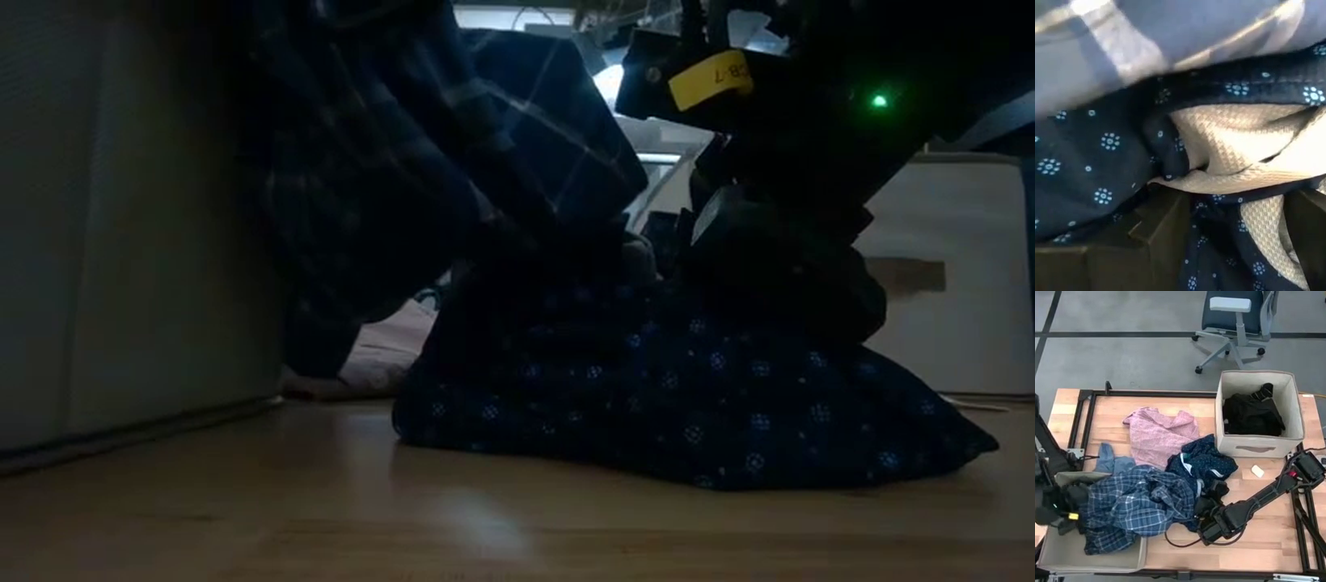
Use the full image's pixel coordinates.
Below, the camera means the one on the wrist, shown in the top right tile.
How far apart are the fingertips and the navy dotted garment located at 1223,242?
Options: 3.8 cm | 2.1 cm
2.1 cm
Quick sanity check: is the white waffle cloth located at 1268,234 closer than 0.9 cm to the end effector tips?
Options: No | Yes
No
